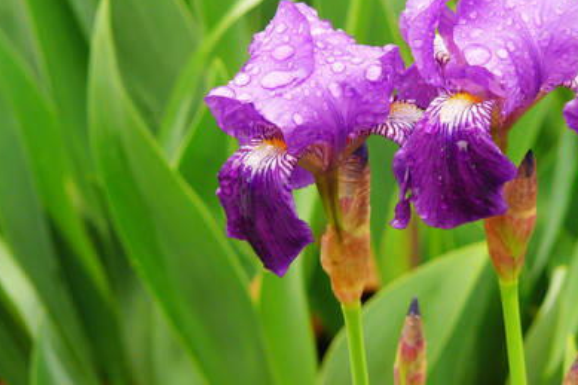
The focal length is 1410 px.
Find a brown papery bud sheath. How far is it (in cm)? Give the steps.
Position in the image: (349, 231)
Endpoints: (342, 303), (358, 149)
Span in pixels = √((358 − 342)² + (303 − 149)²) = 155 px
Physical span ≈ 5.3 cm
Distance = focal length × physical span / span in pixels = 1410 × 5.3 / 155 = 48.2 cm
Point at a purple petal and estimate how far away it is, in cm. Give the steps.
Position in the image: (308, 82)
Endpoints: (207, 97), (403, 70)
Span in pixels = √((403 − 207)² + (97 − 70)²) = 198 px
Physical span ≈ 6.4 cm
Distance = focal length × physical span / span in pixels = 1410 × 6.4 / 198 = 45.6 cm
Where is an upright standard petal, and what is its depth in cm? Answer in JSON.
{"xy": [520, 30], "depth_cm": 45.1}
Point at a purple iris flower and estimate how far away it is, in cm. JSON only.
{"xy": [491, 85], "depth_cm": 45.3}
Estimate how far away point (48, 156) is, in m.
0.81
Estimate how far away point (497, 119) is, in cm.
46.3
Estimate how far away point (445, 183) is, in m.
0.43
